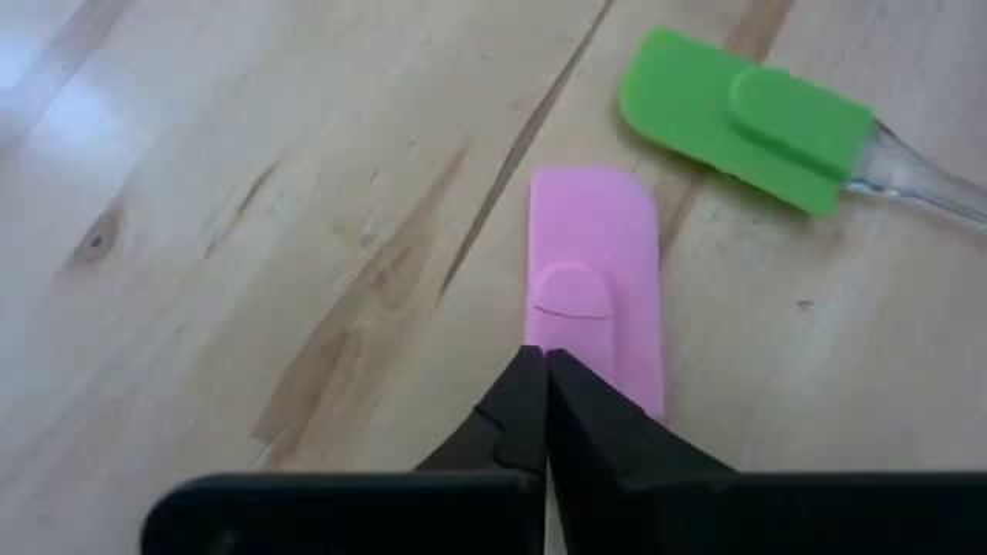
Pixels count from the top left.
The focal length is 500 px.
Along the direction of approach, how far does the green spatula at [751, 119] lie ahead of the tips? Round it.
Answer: 3 cm
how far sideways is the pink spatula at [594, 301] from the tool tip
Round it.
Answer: Right 1 cm
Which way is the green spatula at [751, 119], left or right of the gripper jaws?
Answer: Right
